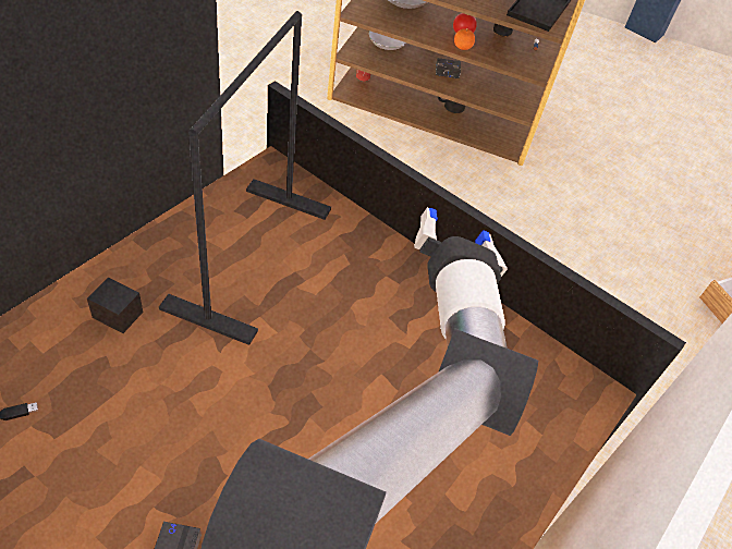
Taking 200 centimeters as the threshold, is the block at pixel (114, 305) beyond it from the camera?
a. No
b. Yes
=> a
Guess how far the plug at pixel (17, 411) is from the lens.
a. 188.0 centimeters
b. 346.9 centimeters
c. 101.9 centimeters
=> c
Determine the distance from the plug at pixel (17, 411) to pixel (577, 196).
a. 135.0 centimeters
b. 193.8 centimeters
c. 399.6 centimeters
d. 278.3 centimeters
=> b
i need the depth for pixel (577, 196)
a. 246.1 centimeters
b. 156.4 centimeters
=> a
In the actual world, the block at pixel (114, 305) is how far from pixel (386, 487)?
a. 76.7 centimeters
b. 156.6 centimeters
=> a
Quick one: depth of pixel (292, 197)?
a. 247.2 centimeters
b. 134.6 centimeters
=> b
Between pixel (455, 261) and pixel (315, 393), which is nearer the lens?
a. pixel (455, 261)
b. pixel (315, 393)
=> a
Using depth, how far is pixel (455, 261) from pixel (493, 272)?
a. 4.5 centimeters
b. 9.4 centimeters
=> a
